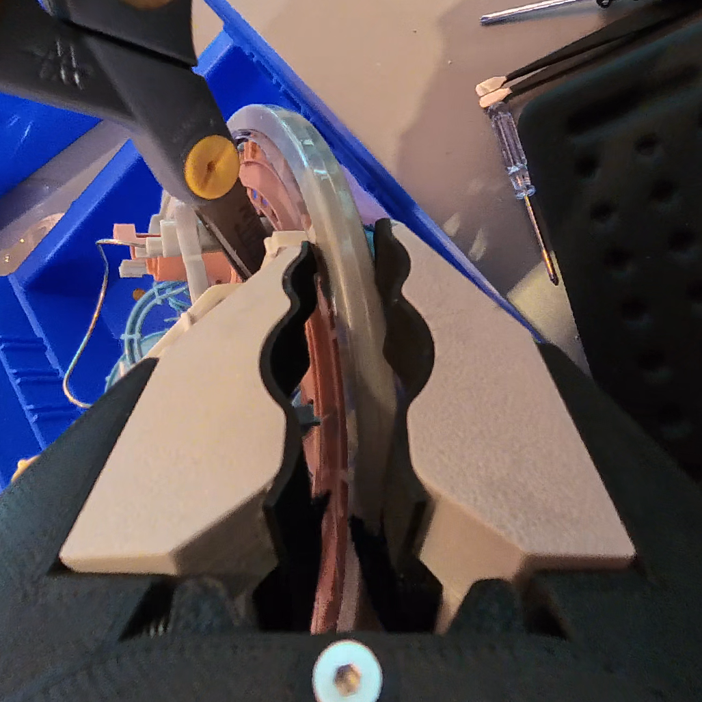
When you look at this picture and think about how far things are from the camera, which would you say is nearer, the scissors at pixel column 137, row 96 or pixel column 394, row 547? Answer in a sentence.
In the comparison between the scissors at pixel column 137, row 96 and pixel column 394, row 547, the closer to the camera is pixel column 394, row 547.

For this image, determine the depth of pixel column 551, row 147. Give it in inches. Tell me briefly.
Pixel column 551, row 147 sits 9.4 inches from the camera.

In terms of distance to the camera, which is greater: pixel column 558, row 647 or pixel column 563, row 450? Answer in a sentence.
When pixel column 558, row 647 and pixel column 563, row 450 are compared by camera distance, the farther is pixel column 563, row 450.

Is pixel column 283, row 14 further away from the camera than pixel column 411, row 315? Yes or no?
yes

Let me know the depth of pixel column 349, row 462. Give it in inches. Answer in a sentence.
Relative to the camera, pixel column 349, row 462 sits at a depth of 5.0 inches.

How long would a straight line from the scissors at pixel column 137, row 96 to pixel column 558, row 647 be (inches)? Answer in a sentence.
The segment joining the scissors at pixel column 137, row 96 and pixel column 558, row 647 has a length of 5.4 inches.

